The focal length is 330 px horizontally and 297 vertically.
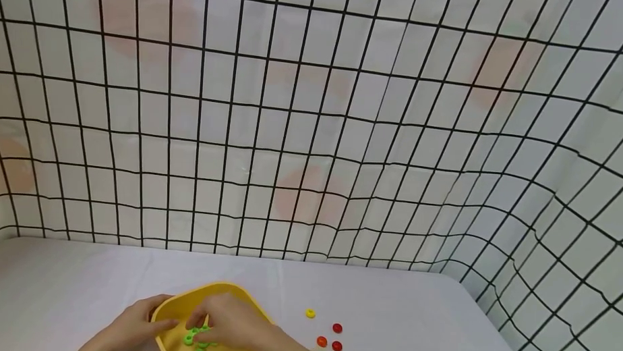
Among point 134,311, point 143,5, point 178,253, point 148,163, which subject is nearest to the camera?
point 134,311

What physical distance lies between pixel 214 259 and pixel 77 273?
0.265m

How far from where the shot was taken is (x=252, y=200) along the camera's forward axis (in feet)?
2.131

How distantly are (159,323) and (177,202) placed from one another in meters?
0.269

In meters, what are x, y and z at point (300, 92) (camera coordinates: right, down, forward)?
(-0.019, -0.157, 0.564)

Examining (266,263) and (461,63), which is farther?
(266,263)

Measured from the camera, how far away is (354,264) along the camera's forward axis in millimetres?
764

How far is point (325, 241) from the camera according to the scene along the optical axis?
71.5 centimetres

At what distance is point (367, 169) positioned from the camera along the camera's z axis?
643 millimetres

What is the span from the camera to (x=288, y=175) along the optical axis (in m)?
0.634

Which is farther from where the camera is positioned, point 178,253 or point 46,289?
point 178,253

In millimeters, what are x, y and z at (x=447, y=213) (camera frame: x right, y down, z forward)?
(283, 91, 739)

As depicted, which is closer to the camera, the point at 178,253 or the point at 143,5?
the point at 143,5

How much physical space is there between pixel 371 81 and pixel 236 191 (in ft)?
1.073

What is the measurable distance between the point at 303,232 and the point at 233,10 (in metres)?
0.474

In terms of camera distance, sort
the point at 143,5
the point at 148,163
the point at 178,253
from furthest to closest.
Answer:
the point at 178,253 → the point at 148,163 → the point at 143,5

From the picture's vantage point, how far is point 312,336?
55.1 centimetres

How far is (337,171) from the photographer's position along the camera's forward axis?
0.644 metres

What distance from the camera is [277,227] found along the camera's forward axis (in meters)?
0.687

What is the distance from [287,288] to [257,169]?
27.2 centimetres

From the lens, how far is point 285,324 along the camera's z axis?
565mm

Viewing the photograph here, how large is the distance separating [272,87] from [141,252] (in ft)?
1.506

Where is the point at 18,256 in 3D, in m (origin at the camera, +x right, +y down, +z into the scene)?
(-0.571, 0.175, 0.551)
